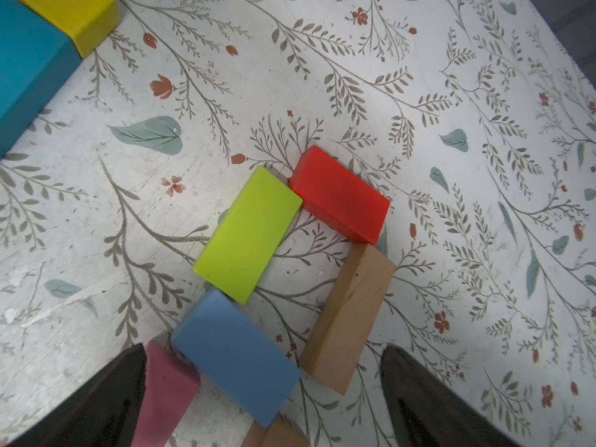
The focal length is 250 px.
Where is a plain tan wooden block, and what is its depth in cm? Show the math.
Pixel: (343, 326)
Edge pixels: (325, 306), (372, 326)
Apparent size = √((372 − 325)² + (326 − 306)²) = 51 px
True size ≈ 2.8 cm
Distance from the camera = focal length × true size ÷ apparent size = 250 × 2.8 ÷ 51 = 13.7 cm
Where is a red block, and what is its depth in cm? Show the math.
Pixel: (341, 199)
Edge pixels: (296, 167), (382, 228)
Apparent size = √((382 − 296)² + (228 − 167)²) = 105 px
True size ≈ 6.2 cm
Distance from the camera = focal length × true size ÷ apparent size = 250 × 6.2 ÷ 105 = 14.8 cm
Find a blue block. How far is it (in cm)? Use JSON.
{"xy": [0, 67], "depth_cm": 10.0}
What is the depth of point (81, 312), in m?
0.11
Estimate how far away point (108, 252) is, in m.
0.12
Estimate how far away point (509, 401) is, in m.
0.19
